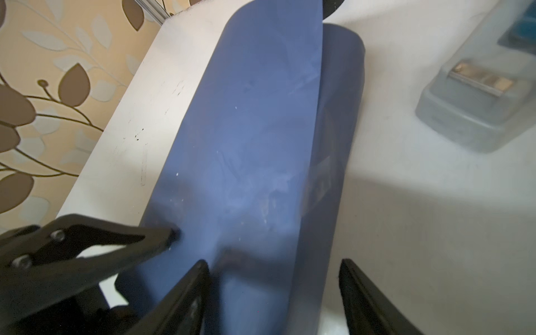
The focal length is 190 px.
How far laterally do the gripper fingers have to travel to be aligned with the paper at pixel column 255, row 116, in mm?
10 to the left
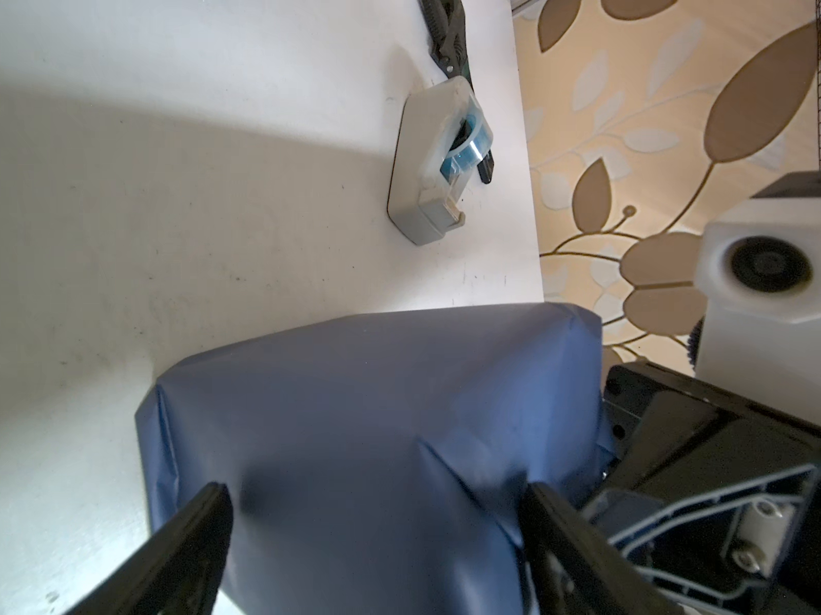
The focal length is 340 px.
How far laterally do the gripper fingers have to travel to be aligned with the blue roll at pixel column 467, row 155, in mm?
72 to the right
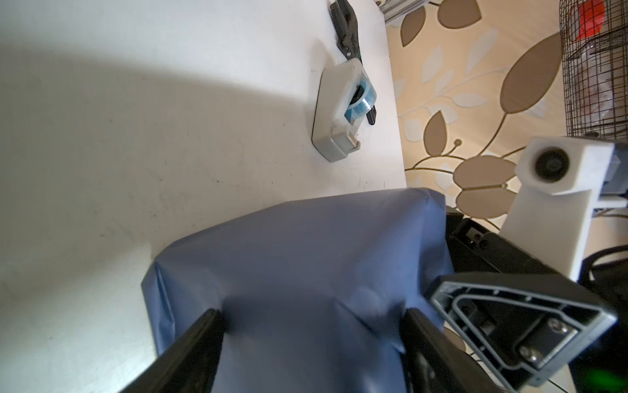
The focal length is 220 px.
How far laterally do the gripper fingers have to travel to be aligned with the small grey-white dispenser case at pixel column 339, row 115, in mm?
35 to the right
